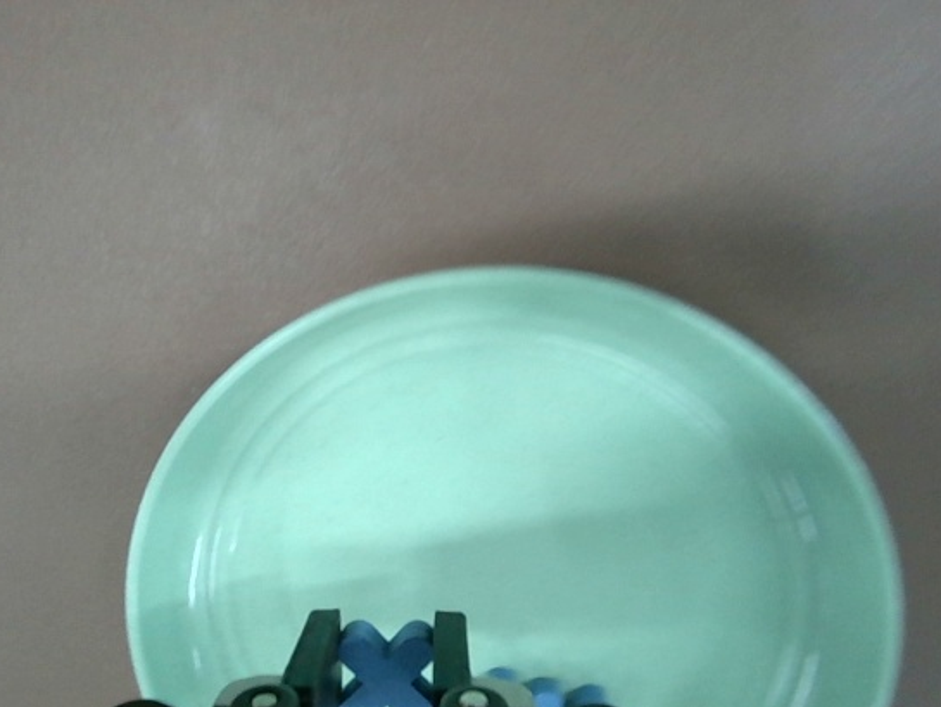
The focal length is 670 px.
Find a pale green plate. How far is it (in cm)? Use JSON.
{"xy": [546, 453], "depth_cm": 18.4}
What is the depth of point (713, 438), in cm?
17.5
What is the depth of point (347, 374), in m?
0.180
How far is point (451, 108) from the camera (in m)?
0.167
